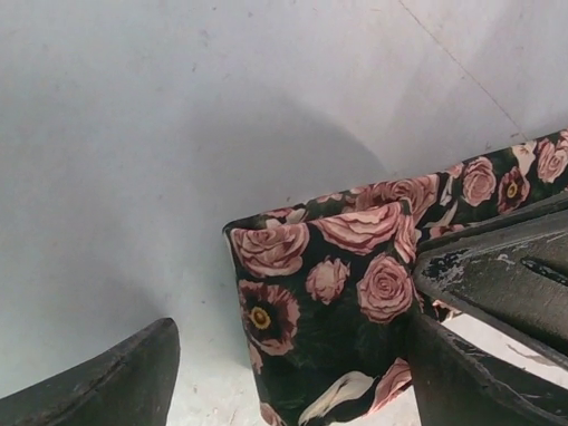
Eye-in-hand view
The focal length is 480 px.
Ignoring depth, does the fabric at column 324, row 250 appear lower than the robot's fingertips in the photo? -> No.
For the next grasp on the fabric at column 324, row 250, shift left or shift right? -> Measured against the claw, the fabric at column 324, row 250 lies right.
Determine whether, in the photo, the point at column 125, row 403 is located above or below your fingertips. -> In the photo, the point at column 125, row 403 is below the fingertips.
